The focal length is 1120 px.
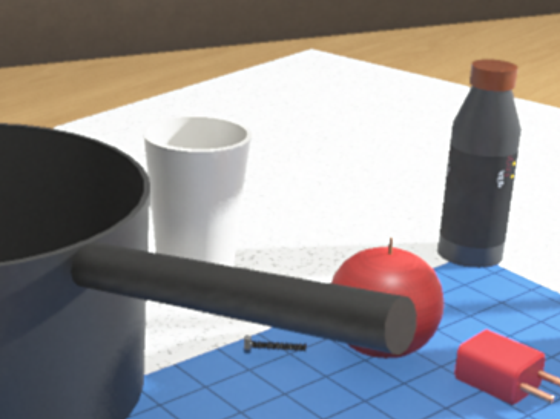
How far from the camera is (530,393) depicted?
1.988 ft

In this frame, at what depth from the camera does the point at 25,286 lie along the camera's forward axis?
0.492 meters

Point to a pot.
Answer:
[2,326]

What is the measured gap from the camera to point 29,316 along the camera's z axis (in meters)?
0.500

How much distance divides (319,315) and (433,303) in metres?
0.222

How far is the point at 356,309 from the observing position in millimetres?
411

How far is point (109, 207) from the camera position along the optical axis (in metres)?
0.640

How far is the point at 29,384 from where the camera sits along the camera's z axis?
51.4cm

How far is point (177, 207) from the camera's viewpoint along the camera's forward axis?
0.685 m

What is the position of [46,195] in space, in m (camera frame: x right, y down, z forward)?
(-0.140, -0.008, 0.665)

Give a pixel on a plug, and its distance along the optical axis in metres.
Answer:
(504, 369), 0.609 metres

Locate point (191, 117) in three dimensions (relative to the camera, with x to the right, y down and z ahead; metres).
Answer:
(-0.058, -0.060, 0.724)

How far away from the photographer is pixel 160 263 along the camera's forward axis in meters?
0.476
